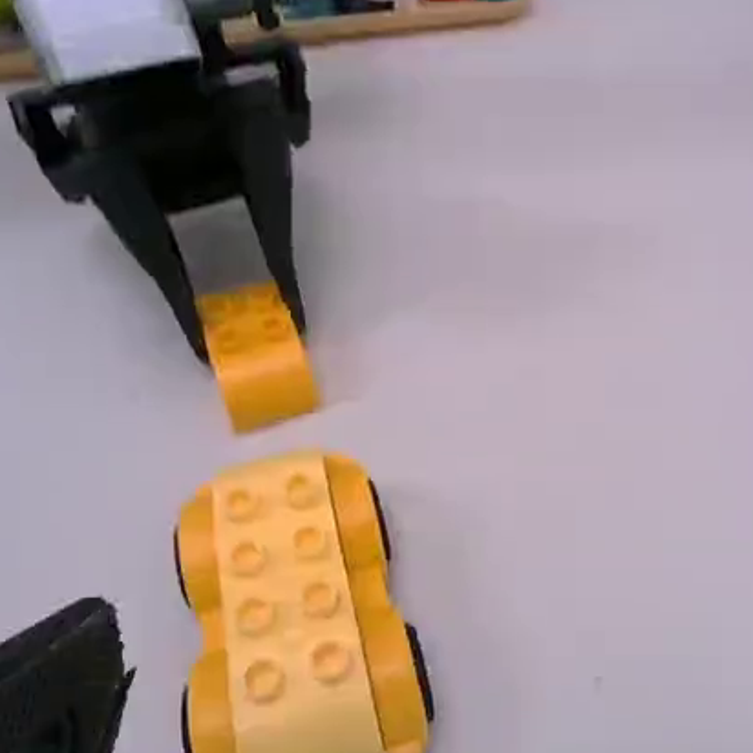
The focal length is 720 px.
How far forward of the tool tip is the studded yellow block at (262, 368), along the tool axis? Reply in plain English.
The gripper's remaining advance to be level with the studded yellow block at (262, 368) is 157 mm.
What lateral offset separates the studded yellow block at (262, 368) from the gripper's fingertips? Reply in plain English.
Lining my fingers up with the studded yellow block at (262, 368) takes a sideways move of 71 mm left.
